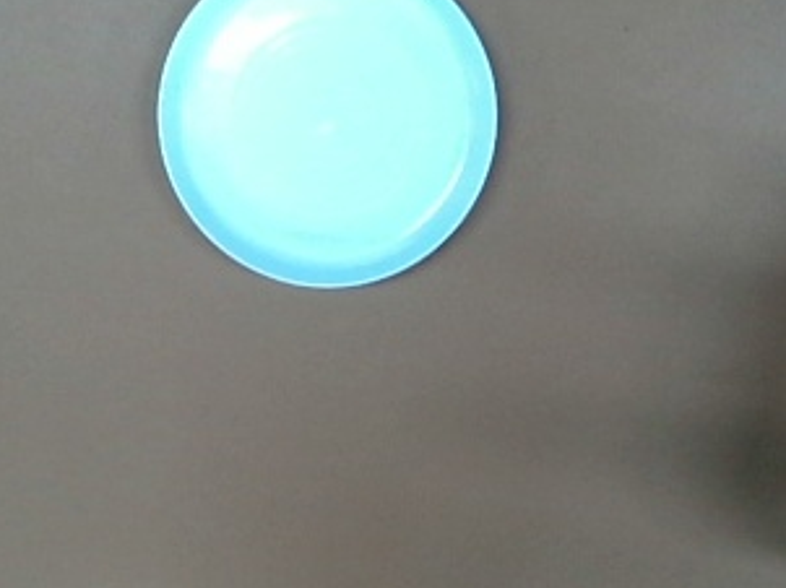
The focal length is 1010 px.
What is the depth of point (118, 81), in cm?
56.7
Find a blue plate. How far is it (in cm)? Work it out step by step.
Location: (326, 107)
Opposite edges: (160, 117), (495, 117)
Size in the image = 495 − 160 = 335 px
True size ≈ 18.4 cm
Depth = focal length × true size / size in the image = 1010 × 18.4 / 335 = 55.5 cm
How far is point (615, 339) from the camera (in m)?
0.591
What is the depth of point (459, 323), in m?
0.591
